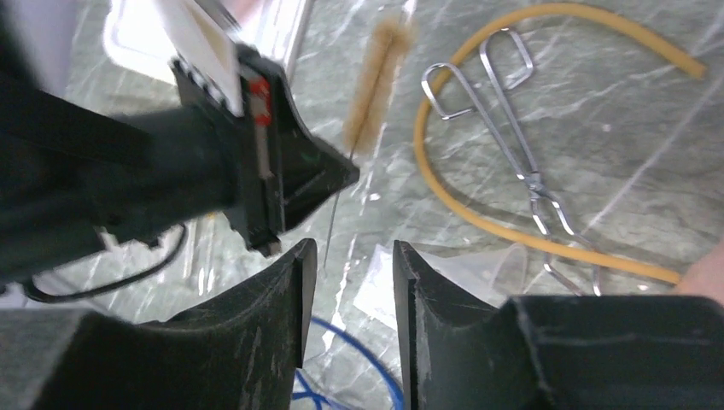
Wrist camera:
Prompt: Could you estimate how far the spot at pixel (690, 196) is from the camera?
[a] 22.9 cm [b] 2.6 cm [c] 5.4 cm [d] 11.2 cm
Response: a

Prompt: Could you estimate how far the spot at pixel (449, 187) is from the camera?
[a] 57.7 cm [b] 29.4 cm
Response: b

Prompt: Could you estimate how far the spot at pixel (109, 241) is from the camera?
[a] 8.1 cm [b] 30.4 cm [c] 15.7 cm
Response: c

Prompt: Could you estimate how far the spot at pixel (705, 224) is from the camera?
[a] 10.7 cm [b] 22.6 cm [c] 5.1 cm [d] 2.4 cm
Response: b

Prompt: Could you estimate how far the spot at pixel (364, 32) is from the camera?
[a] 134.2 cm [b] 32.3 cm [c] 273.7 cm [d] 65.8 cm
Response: b

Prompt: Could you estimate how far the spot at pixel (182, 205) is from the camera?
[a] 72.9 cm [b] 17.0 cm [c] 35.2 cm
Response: b

